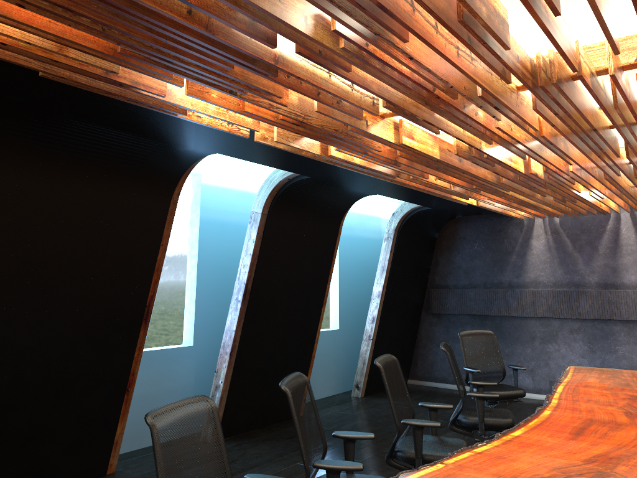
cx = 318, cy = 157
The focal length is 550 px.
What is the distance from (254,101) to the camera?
3373mm

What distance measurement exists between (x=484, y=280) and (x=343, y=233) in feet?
8.71

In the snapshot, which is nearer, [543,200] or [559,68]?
[559,68]

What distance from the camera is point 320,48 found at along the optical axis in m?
2.66

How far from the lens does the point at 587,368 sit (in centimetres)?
669

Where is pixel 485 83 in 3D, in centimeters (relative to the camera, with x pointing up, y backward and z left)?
(42, -310, -95)

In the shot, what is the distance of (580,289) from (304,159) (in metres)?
5.94

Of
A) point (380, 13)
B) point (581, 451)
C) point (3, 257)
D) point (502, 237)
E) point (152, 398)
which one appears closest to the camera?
point (380, 13)

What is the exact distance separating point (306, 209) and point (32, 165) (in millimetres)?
3570

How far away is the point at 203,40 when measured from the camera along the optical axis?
2506mm

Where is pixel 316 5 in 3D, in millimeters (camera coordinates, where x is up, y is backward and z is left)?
(610, -2202, 6)

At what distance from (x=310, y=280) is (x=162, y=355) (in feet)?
6.89

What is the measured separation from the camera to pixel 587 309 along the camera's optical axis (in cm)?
870

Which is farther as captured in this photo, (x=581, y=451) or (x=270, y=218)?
(x=270, y=218)

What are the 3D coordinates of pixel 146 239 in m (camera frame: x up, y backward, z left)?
(-0.80, -5.32, 1.68)

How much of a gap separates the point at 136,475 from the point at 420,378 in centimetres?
616

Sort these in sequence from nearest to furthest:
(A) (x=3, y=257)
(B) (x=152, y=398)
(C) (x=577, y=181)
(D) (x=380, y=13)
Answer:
(D) (x=380, y=13) < (A) (x=3, y=257) < (C) (x=577, y=181) < (B) (x=152, y=398)

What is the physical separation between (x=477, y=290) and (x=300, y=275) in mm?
4060

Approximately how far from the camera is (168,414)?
270cm

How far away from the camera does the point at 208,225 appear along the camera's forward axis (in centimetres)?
743

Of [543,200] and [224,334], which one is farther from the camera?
[543,200]

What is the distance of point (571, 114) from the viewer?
3.63m

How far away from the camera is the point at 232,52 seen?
266 cm
